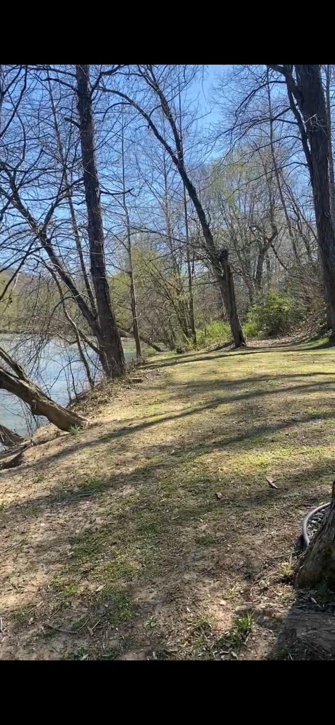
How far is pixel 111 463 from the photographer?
151 inches

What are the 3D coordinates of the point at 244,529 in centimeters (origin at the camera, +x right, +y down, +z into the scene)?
(43, 94, 237)

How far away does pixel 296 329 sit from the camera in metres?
14.2

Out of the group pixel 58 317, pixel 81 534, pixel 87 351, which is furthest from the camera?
pixel 87 351

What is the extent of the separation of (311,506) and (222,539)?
57 centimetres

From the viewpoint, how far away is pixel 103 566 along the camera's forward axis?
2285 mm

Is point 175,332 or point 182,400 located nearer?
point 182,400

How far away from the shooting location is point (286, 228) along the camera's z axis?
2053cm

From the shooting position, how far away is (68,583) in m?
2.19

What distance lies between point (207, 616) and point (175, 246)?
14615 mm

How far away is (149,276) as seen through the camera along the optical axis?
17.3 m

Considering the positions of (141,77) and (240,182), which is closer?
(141,77)

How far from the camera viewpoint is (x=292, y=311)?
14.3m

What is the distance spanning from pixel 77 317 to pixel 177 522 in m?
7.11

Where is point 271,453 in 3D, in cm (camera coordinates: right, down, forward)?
(81, 71, 331)

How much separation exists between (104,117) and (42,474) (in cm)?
565

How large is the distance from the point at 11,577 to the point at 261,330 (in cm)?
1401

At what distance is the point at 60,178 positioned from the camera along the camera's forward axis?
539cm

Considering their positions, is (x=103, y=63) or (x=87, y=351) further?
(x=87, y=351)

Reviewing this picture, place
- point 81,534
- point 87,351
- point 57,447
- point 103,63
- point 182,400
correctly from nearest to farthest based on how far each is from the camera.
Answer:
point 103,63 < point 81,534 < point 57,447 < point 182,400 < point 87,351

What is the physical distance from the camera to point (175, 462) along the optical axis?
358 centimetres

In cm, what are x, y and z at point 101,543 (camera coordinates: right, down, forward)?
(-40, 109, 254)

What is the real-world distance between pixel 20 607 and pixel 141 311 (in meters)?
16.3
